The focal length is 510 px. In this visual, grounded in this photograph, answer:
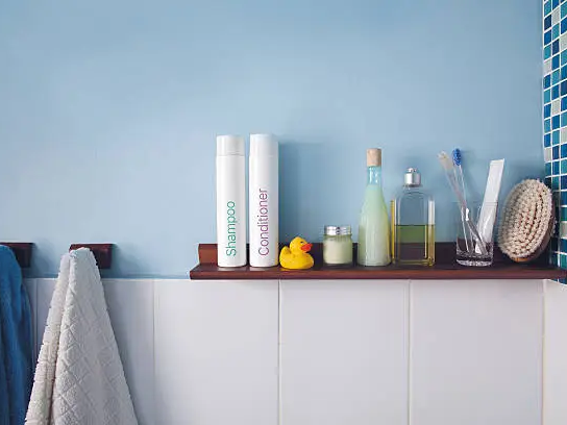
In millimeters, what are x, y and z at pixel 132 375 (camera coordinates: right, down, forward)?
(-306, 331, 1024)

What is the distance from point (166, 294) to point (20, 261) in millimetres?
307

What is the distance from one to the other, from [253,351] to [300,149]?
415 millimetres

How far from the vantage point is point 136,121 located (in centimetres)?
102

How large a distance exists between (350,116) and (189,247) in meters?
0.42

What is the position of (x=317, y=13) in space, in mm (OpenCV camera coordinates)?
(67, -396, 1005)

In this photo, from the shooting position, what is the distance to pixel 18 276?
1.00m

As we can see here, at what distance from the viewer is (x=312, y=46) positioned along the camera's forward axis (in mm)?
1006

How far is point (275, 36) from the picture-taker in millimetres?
1009

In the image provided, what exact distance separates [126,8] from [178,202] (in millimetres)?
404

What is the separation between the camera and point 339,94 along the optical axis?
1009mm

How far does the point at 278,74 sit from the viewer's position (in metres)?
1.01

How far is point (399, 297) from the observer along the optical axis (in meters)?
1.00

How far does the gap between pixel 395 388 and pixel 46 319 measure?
72 cm

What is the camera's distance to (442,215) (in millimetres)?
1010

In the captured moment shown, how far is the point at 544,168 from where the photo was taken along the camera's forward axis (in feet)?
3.28

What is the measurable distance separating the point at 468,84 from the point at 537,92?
0.13 metres

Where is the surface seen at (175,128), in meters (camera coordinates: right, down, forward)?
(-0.22, -0.17, 1.02)
